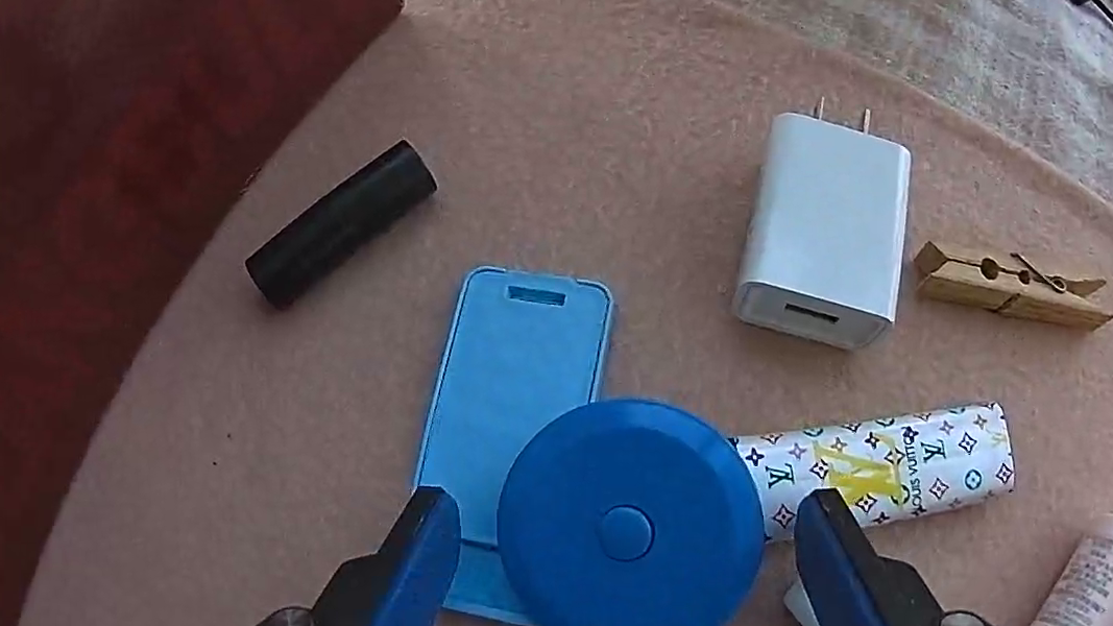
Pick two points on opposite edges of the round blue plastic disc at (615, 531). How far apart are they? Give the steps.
True span: about 4.9 cm
Edges: (500, 551), (759, 507)
Span in the image = sqrt((759 - 500)^2 + (551 - 507)^2) = 263 px
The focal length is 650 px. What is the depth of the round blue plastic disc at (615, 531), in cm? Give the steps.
Depth = focal length * true span / span in the image = 650 * 4.9 / 263 = 12.1 cm
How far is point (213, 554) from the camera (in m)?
0.130
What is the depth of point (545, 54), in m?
0.180
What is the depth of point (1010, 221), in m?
0.160
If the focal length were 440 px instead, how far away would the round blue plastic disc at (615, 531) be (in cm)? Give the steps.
Depth = focal length * true span / span in the image = 440 * 4.9 / 263 = 8.2 cm
